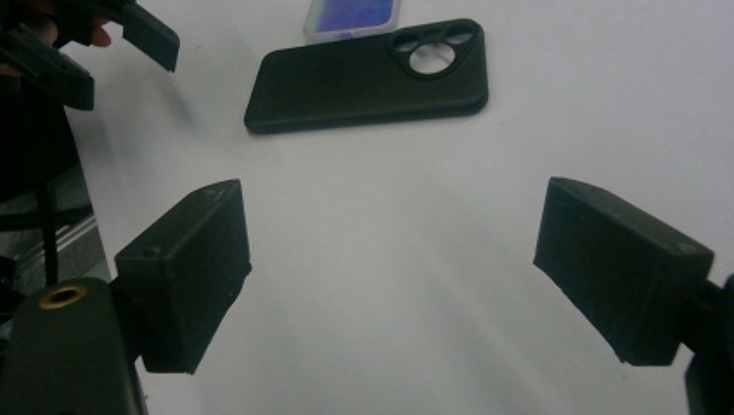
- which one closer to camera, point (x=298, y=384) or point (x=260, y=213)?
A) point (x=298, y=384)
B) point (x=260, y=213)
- A)
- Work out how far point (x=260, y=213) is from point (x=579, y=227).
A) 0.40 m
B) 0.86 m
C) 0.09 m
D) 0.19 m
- D)
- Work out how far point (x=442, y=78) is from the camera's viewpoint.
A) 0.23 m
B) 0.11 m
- A)
